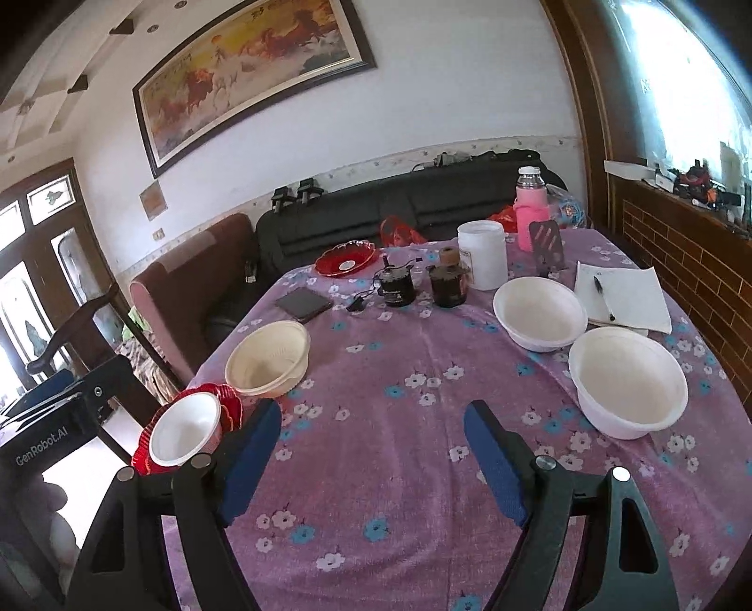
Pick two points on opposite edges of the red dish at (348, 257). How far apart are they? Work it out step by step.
Real span ≈ 16.5 cm
Opposite edges: (315, 269), (376, 248)
Apparent span = √((376 - 315)² + (269 - 248)²) = 65 px
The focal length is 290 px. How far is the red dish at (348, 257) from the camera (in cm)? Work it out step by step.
Distance = focal length × real span / apparent span = 290 × 16.5 / 65 = 73.6 cm
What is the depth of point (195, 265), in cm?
134.0
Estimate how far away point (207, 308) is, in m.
1.43
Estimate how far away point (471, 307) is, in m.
0.44
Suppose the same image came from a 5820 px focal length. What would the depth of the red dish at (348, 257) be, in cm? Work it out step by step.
Distance = focal length × real span / apparent span = 5820 × 16.5 / 65 = 1477.4 cm
